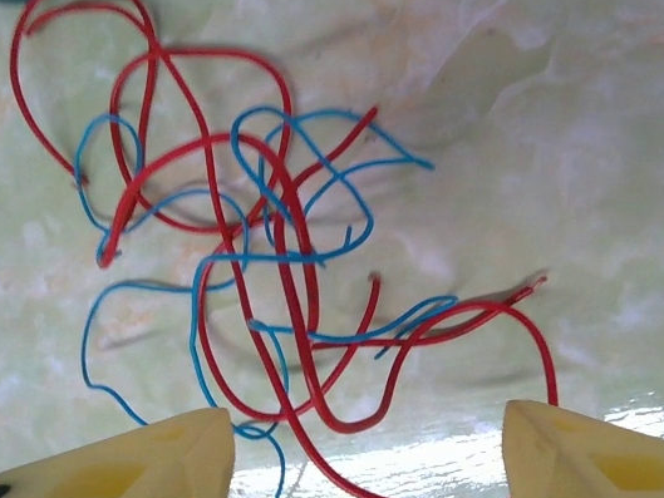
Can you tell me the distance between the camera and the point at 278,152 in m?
0.21

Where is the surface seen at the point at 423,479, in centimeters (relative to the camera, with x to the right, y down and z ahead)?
(3.8, 9.5, 20.1)

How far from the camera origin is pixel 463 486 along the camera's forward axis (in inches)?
7.71

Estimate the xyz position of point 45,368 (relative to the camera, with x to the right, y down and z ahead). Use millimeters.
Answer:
(-145, 60, 255)

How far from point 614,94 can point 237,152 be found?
0.15m

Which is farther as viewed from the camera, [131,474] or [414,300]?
[414,300]

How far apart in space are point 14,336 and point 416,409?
208 millimetres

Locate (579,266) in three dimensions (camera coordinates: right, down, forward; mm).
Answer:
(93, 7, 178)

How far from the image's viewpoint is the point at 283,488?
0.22m

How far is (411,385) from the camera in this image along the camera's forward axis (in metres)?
0.20

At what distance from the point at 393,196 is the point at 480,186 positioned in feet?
0.11

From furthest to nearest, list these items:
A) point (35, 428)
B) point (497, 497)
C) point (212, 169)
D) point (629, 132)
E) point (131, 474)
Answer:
point (35, 428), point (212, 169), point (497, 497), point (629, 132), point (131, 474)

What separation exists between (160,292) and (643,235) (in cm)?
20.4

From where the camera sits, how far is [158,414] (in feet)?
0.78

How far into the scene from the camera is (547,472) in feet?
0.23

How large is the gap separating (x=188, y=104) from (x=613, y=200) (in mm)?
181

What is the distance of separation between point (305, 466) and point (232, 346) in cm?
6.1

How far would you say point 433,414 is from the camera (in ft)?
0.65

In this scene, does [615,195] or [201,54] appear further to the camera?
[201,54]

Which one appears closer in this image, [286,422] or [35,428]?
[286,422]

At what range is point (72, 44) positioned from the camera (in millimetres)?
239

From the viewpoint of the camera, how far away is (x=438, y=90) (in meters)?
0.19

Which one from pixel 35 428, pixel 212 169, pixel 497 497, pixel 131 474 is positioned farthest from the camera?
pixel 35 428
